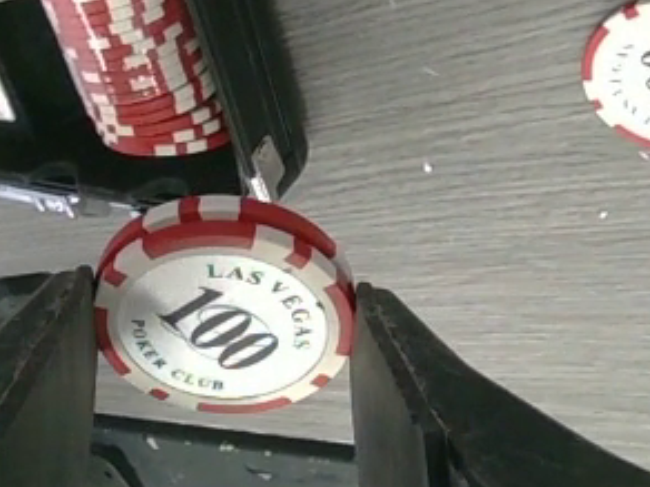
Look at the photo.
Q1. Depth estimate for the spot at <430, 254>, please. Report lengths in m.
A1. 0.303 m

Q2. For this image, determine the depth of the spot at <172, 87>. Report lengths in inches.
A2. 9.8 in

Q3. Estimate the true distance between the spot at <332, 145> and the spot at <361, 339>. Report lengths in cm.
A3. 17.3 cm

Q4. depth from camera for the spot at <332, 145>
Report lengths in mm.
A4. 291 mm

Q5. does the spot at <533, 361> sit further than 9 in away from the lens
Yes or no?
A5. yes

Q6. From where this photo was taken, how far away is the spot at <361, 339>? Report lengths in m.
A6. 0.124 m

